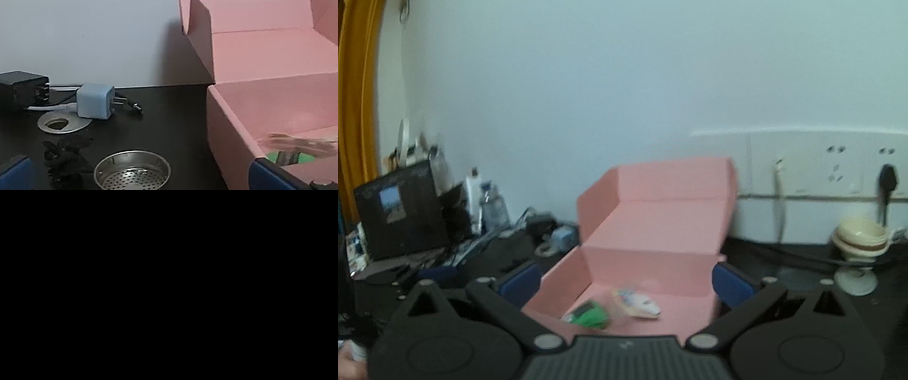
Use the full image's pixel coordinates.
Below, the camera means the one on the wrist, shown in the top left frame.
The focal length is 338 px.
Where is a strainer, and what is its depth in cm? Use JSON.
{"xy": [132, 177], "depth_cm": 25.3}
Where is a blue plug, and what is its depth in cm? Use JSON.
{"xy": [93, 101], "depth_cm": 33.9}
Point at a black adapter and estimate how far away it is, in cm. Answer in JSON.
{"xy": [16, 89], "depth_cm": 36.0}
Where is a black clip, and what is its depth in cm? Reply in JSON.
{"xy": [66, 159], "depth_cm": 23.7}
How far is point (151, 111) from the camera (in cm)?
36.9
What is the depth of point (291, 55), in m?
0.32
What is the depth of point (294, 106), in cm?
28.7
